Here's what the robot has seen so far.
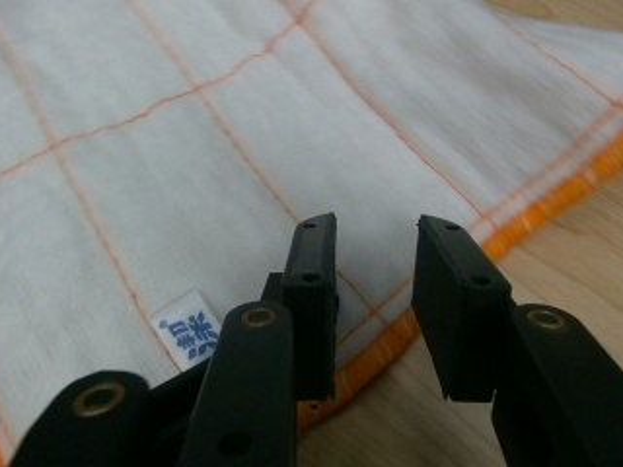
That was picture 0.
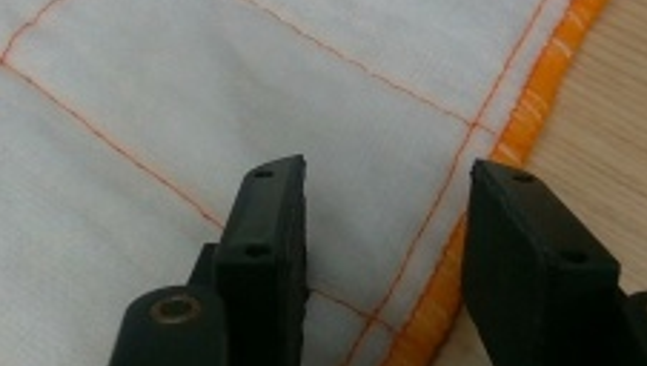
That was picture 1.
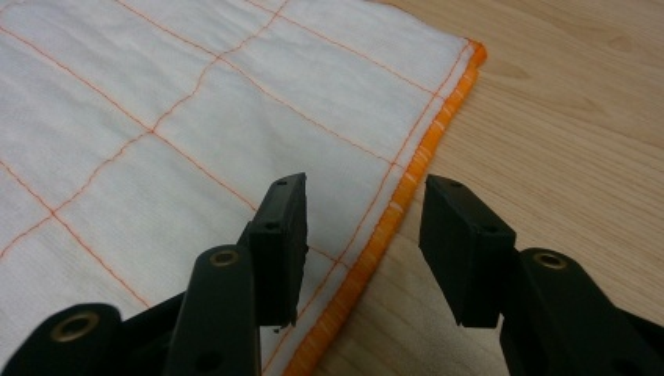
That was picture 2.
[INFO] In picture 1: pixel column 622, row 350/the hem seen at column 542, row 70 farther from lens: the hem seen at column 542, row 70
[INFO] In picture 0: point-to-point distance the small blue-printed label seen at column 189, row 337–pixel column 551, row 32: 164 mm
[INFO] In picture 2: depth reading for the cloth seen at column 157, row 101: 144 mm
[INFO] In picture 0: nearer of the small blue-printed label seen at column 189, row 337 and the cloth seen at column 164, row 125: the small blue-printed label
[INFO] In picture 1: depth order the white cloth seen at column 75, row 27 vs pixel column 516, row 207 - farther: the white cloth seen at column 75, row 27
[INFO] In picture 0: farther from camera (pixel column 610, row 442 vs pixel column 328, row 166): pixel column 328, row 166
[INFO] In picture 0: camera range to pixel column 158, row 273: 116 mm
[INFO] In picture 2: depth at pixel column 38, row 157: 126 mm
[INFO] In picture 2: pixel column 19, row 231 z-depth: 114 mm
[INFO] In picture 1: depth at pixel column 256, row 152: 122 mm
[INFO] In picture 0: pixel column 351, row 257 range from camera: 104 mm
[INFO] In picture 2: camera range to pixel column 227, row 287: 60 mm
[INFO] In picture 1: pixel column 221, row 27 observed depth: 135 mm
